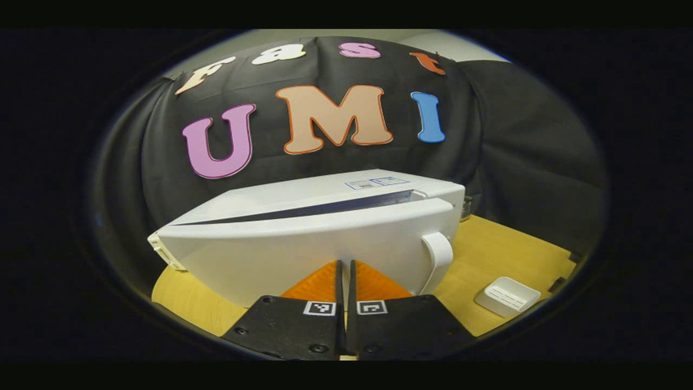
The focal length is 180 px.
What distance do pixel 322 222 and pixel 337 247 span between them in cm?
2.7

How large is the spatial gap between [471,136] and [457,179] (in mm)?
267

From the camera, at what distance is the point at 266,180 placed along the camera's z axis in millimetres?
493

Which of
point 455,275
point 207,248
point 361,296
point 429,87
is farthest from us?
point 429,87

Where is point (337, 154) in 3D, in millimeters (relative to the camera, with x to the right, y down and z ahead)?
(-24, -160, 525)

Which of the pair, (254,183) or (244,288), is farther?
(254,183)

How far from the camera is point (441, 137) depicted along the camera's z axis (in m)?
0.60

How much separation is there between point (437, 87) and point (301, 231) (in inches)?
33.03

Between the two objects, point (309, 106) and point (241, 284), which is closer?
point (241, 284)

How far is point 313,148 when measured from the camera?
1.637ft

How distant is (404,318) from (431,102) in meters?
0.78

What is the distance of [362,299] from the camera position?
8.7 cm

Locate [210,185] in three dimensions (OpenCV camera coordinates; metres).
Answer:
(-0.448, -0.051, 0.446)

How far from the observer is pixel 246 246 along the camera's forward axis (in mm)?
125

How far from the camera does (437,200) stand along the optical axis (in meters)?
0.16

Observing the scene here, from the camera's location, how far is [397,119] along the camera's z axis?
0.54 metres

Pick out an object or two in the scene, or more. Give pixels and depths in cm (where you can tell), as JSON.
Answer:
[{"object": "microwave door", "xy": [303, 249], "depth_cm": 13.4}, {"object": "wooden counter", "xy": [503, 254]}]

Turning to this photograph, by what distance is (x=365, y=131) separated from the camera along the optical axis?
20.57 inches
